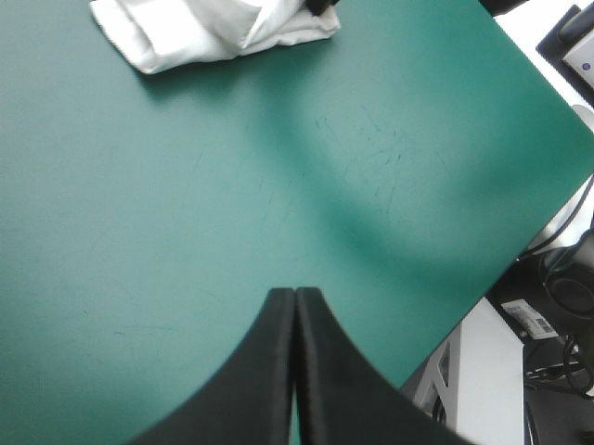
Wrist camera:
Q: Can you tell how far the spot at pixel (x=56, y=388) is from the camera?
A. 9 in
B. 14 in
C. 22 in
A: B. 14 in
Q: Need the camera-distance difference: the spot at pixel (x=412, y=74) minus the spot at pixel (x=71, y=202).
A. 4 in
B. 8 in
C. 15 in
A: B. 8 in
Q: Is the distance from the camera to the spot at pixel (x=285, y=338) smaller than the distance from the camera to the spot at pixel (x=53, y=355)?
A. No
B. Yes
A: B. Yes
